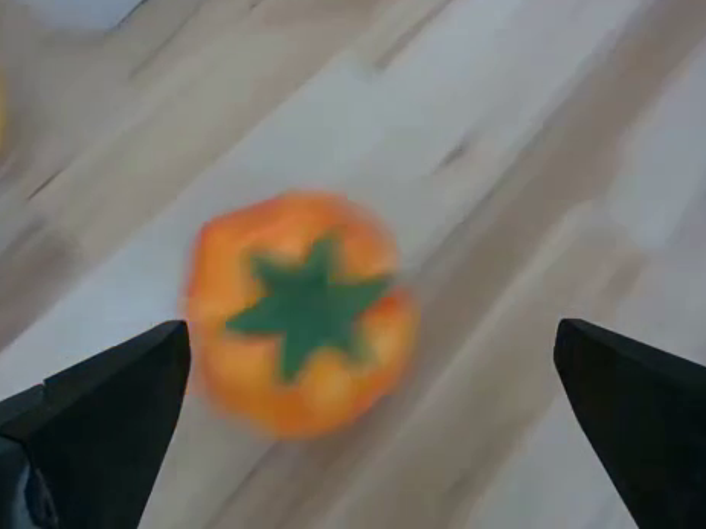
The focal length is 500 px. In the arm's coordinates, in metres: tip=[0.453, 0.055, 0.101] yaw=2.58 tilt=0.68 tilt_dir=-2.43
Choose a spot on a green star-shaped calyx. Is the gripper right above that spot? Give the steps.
Green star-shaped calyx: at (296, 311)
Going straight down, the gripper lands at: (334, 362)
Gap right in the picture ≈ -0.012 m
Gap up in the picture ≈ 0.015 m
Picture right, in the arm's axes = (cos(yaw), sin(yaw)) = (cos(2.58), sin(2.58)) = (-0.846, 0.533)
Picture up, in the arm's axes = (-sin(yaw), cos(yaw)) = (-0.533, -0.846)
Move = gap right × picture right + gap up × picture up = -0.012 × (-0.846, 0.533) + 0.015 × (-0.533, -0.846) = (0.002, -0.019) m
Target = tip + move = (0.453, 0.055) + (0.002, -0.019) = (0.455, 0.036) m
Distance to move = √(0.002² + (-0.019)²) = 0.019 m
Lined up (within 0.02 m)? 0.019 < 0.02, so yes
